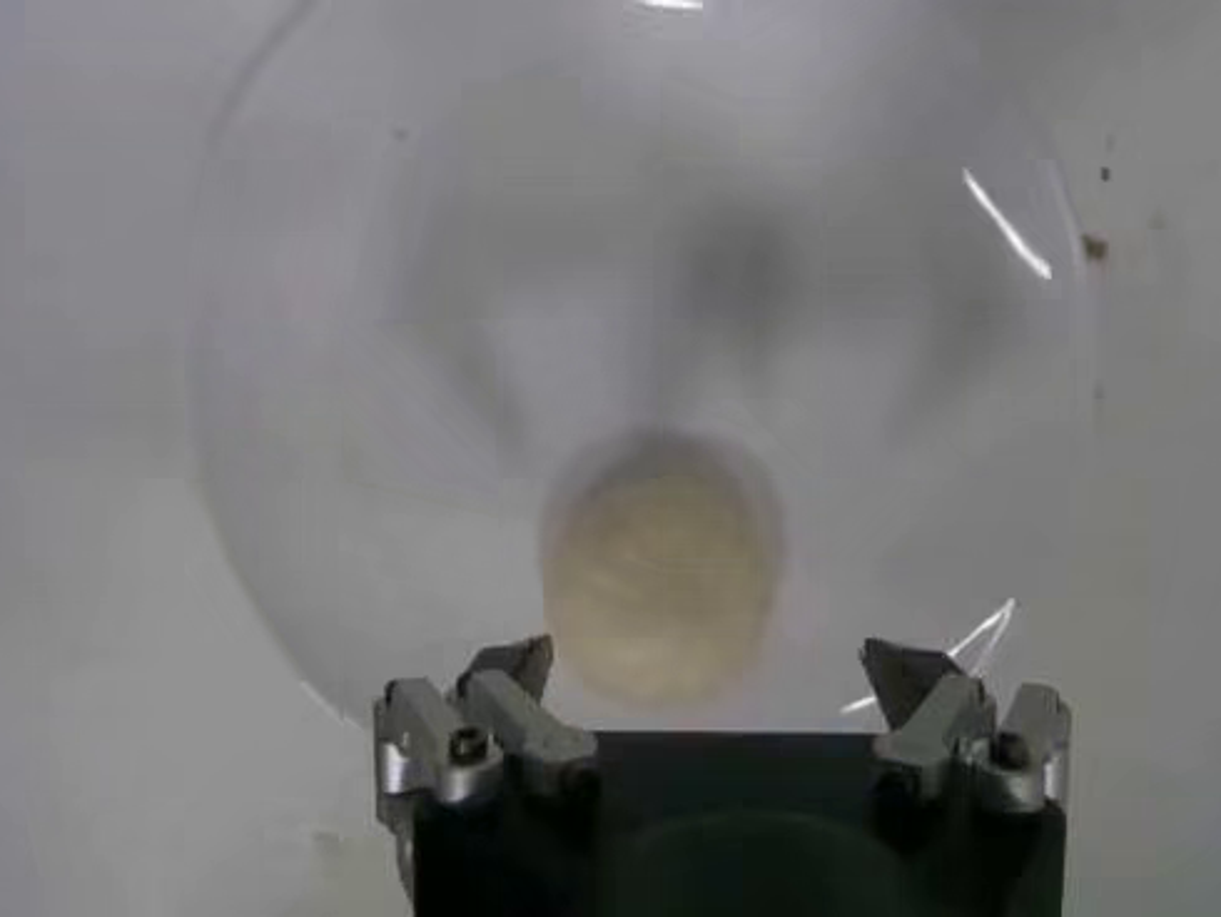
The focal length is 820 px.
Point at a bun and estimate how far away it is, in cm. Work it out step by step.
Position in the image: (664, 564)
Edges: (592, 483), (732, 683)
Apparent span = √((732 - 592)² + (683 - 483)²) = 244 px
Real span ≈ 9.1 cm
Distance = focal length · real span / apparent span = 820 · 9.1 / 244 = 30.6 cm
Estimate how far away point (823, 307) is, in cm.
29.8
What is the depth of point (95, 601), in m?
0.269
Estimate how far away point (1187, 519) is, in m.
0.339
